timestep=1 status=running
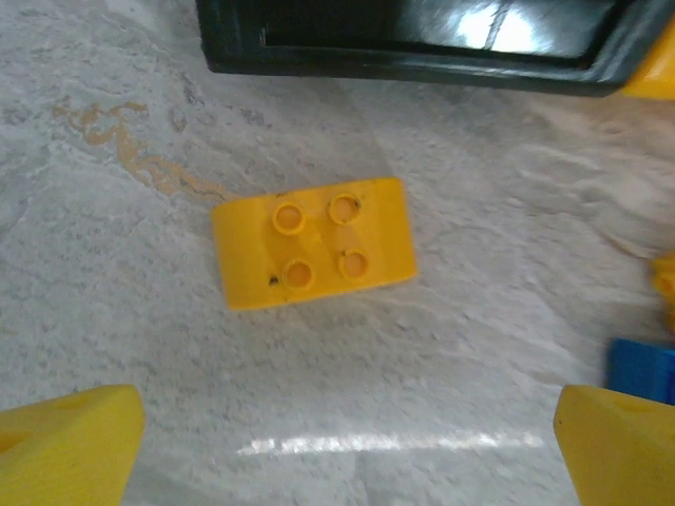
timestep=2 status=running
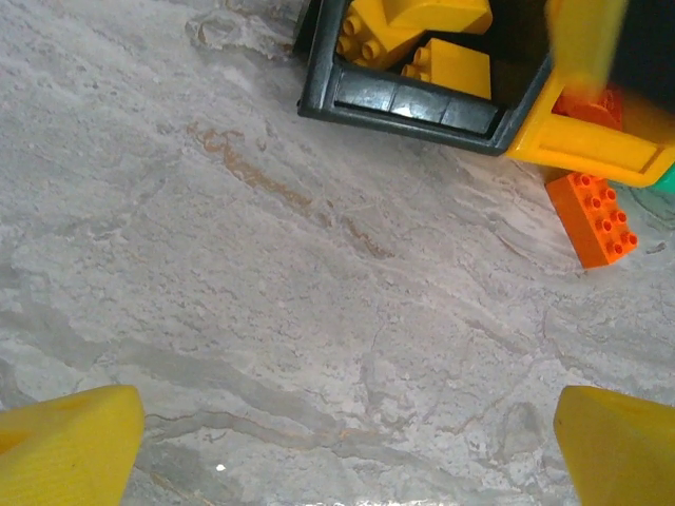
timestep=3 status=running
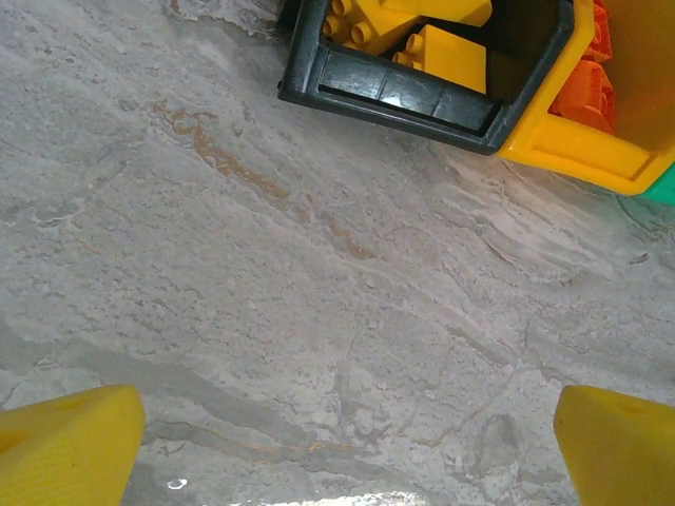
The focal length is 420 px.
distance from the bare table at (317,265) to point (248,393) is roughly 6.7 centimeters
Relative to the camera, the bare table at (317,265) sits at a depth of 20.3 centimeters.
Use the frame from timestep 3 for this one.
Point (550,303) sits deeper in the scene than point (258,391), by 7.7 centimeters.
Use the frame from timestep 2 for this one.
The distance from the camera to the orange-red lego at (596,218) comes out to 26.3 centimeters.
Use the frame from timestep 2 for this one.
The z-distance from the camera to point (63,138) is 18.5 centimeters.
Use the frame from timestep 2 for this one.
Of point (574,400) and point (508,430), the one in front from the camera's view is point (574,400).
